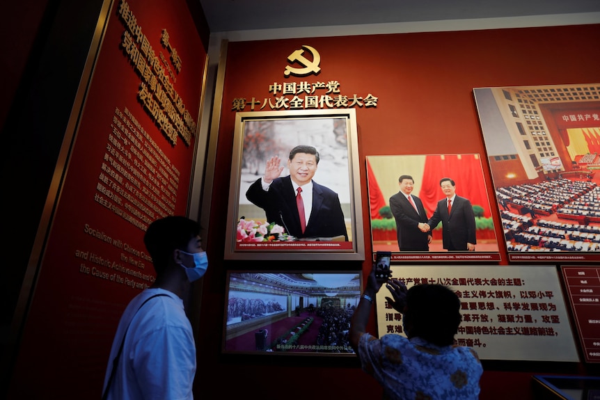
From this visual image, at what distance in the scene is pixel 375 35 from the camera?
333 centimetres

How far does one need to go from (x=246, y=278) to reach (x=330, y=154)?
3.77 feet

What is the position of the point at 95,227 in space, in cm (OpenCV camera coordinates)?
(-92, 12, 157)

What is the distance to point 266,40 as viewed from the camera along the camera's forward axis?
11.1 ft

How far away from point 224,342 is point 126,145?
1.38 metres

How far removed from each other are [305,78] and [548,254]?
2.37 meters

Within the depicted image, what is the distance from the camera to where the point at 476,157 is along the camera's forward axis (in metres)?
2.73

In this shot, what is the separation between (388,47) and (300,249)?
212 centimetres

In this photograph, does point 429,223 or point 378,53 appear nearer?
point 429,223

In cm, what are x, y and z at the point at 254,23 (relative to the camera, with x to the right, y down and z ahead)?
(-45, -173, 342)

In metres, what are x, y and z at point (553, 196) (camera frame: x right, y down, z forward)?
(1.87, -0.03, 2.58)

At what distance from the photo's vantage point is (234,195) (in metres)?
2.65

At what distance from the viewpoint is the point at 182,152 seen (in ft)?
8.62

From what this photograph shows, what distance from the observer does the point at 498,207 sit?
2.58m

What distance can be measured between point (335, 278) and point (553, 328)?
1.41 metres

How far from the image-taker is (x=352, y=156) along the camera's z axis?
8.91 ft

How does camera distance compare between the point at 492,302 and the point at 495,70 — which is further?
the point at 495,70

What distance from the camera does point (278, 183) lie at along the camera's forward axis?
2.69 m

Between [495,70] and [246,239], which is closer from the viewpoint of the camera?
[246,239]

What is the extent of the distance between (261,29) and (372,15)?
1087 mm

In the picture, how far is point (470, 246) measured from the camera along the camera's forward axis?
2.46 m
